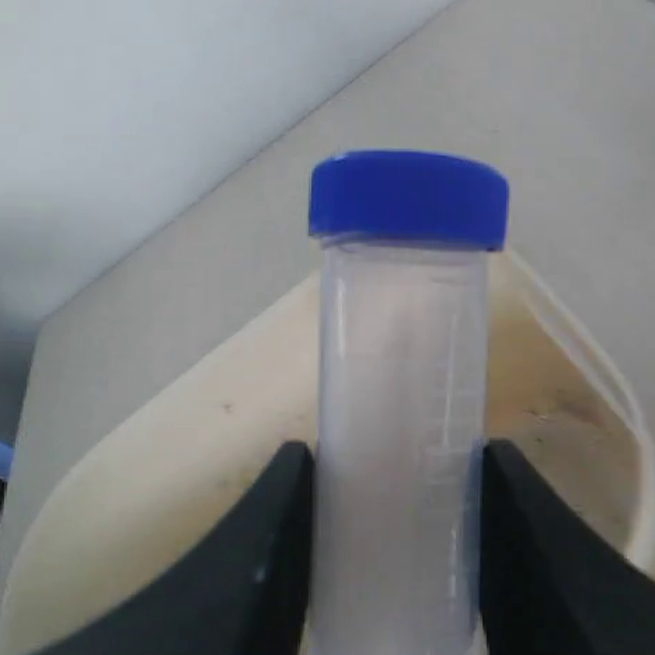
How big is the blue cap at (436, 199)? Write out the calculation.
Physical span: about 2.8 cm
Edges: (312, 191), (506, 204)
Span in pixels = sqrt((506 - 312)^2 + (204 - 191)^2) = 194 px
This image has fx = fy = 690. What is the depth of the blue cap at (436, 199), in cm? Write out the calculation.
Distance = focal length * physical span / span in pixels = 690 * 2.8 / 194 = 10.0 cm
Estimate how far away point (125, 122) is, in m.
0.684
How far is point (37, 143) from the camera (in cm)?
67.3
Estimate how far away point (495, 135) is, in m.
0.552
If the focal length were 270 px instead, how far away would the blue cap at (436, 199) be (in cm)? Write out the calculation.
Distance = focal length * physical span / span in pixels = 270 * 2.8 / 194 = 3.9 cm
